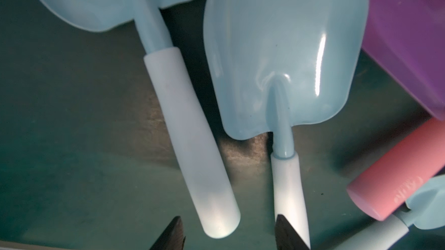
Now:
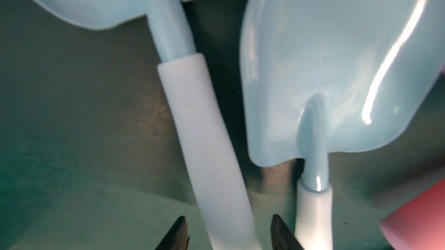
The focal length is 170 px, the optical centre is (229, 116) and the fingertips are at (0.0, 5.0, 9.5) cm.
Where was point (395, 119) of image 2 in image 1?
[338, 90]
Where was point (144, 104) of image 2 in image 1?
[137, 93]
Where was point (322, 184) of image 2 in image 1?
[288, 151]
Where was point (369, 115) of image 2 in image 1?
[318, 89]
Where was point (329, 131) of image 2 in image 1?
[291, 107]
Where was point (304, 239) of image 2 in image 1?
[281, 204]
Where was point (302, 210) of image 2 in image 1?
[276, 178]
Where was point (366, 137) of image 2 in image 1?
[319, 109]
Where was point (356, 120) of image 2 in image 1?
[309, 95]
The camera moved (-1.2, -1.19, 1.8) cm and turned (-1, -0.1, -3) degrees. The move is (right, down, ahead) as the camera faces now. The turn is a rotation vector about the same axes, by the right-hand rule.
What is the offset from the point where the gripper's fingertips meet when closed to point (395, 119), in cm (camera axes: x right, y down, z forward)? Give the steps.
Match in image 1: (338, 90)
Lens distortion: small
Corrected for the turn = (338, 90) rotated by (1, 0.1, 3) degrees = (340, 93)
Disparity in x = 340 - 395 = -55 px
Pixels from centre = 340 - 229 = 111 px
Depth = (focal length * move right - pixels from centre * move ahead) / disparity = (170 * (-1.2) - 111 * 1.8) / (-55) = (-204 - 199.8) / (-55) = -403.8 / (-55) = 7.3 cm
Right of the camera = (x - centre x) * depth / focal length = (395 - 229) * 7.3 / 170 = 7.1 cm
Down from the camera = (y - centre y) * depth / focal length = (119 - 116) * 7.3 / 170 = 0.1 cm
Offset = (right, down, depth) - fingertips = (7.1, 0.1, 7.3) - (0.0, 5.0, 9.5) = (7.1, -4.9, -2.2) cm
Between the fingers? no
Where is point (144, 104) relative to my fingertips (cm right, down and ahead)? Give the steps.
Match in image 1: (137, 93)
Lens distortion: small
Corrected for the turn = (137, 93) rotated by (1, 0.1, 3) degrees = (139, 85)
Disparity in y = 85 - 104 = -19 px
Pixels from centre = 85 - 116 = -31 px
Depth = (focal length * move down - pixels from centre * move ahead) / disparity = (170 * (-1.19) - (-31) * 1.8) / (-19) = (-202.3 - (-55.8)) / (-19) = -146.5 / (-19) = 7.7 cm
Right of the camera = (x - centre x) * depth / focal length = (144 - 229) * 7.7 / 170 = -3.9 cm
Down from the camera = (y - centre y) * depth / focal length = (104 - 116) * 7.7 / 170 = -0.5 cm
Offset = (right, down, depth) - fingertips = (-3.9, -0.5, 7.7) - (0.0, 5.0, 9.5) = (-3.9, -5.5, -1.8) cm
Between the fingers? no
